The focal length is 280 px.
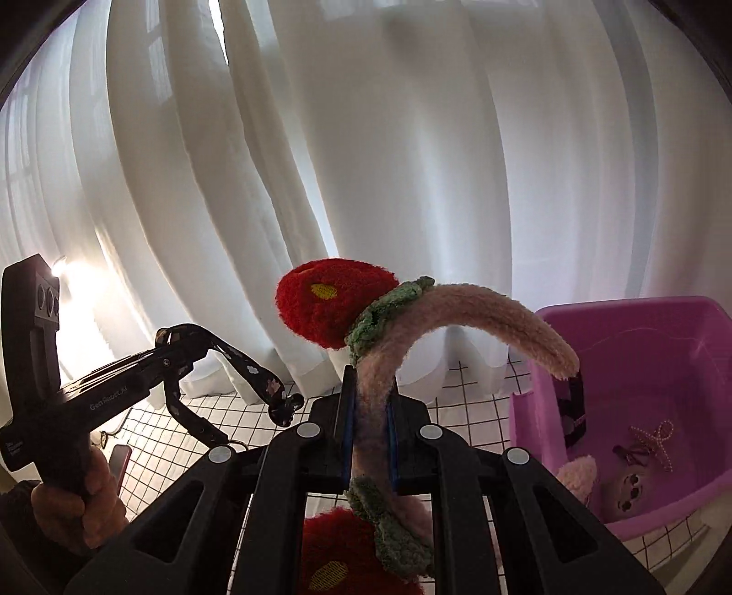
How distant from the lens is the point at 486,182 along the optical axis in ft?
0.808

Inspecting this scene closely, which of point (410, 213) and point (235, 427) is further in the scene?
point (235, 427)

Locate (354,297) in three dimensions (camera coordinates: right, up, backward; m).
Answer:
(-0.005, 0.006, -0.111)

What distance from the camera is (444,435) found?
0.075m

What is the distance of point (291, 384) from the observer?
1.663ft

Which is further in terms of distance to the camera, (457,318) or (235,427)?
(235,427)

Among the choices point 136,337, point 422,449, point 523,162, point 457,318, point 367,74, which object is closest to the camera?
point 422,449

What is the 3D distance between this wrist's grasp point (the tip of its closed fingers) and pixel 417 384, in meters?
0.268

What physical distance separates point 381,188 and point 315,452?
0.826 feet

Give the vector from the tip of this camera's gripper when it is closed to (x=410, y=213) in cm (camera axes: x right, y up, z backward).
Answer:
(4.4, 14.0, -15.4)

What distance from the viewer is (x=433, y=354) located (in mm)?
373

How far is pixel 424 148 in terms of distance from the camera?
0.941 feet

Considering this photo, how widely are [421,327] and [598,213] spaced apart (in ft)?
1.019

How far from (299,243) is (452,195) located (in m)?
0.198

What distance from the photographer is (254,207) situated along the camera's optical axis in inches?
12.45

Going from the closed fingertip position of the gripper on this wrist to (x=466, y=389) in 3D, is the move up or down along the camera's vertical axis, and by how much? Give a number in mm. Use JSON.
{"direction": "down", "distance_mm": 82}

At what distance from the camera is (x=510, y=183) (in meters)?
0.270

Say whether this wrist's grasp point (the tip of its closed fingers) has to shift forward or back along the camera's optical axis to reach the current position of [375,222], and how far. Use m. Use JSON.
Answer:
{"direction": "forward", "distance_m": 0.148}

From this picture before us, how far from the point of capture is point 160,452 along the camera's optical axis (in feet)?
1.291

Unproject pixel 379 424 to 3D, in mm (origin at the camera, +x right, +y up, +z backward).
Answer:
(4, -39, -93)

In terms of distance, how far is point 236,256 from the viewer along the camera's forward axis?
1.082 ft

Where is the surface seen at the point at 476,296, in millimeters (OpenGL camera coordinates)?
(42, 6, -102)

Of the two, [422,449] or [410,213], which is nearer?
[422,449]

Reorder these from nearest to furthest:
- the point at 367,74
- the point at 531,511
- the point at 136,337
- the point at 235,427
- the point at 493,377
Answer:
the point at 531,511 → the point at 367,74 → the point at 493,377 → the point at 235,427 → the point at 136,337

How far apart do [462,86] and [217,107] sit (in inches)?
10.78

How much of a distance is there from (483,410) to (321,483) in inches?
14.08

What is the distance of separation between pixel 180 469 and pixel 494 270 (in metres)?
0.577
